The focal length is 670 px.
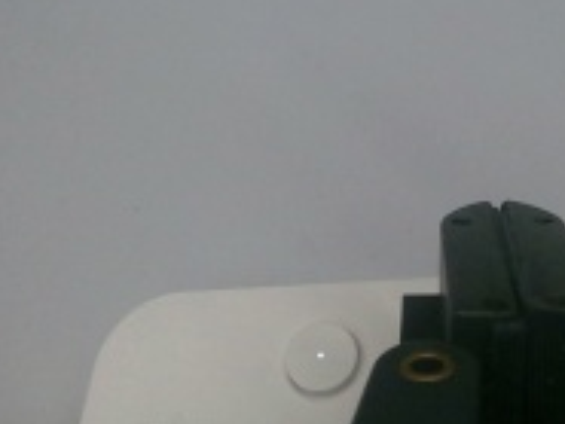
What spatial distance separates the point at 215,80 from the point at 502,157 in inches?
3.79

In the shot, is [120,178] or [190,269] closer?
[190,269]

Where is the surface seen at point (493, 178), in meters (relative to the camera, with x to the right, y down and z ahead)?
(0.060, -0.010, 0.184)

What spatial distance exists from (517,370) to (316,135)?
0.140m

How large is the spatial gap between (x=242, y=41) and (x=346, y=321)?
0.416ft

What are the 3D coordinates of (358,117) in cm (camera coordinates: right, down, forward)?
(2.4, -2.9, 20.5)

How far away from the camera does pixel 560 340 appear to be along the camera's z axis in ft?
0.230

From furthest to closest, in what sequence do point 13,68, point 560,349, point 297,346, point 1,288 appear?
1. point 13,68
2. point 1,288
3. point 297,346
4. point 560,349

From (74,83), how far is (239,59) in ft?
0.177

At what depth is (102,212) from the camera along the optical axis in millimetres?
205

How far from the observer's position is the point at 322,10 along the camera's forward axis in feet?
0.762

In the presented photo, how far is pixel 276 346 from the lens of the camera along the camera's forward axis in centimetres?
13.7

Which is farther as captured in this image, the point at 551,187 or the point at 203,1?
the point at 203,1

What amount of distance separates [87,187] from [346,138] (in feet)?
0.254

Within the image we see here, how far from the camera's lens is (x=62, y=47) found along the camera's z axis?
246 mm

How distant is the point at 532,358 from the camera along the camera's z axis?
71 mm

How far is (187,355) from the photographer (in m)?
0.141

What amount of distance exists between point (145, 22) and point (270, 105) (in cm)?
6.2

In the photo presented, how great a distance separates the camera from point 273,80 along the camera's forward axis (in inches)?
8.64

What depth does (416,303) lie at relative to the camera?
8.7 centimetres

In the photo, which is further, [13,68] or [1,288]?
[13,68]

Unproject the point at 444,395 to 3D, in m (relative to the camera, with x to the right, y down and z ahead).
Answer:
(0.016, 0.018, 0.063)

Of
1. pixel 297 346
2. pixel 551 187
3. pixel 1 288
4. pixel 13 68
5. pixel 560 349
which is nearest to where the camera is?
pixel 560 349
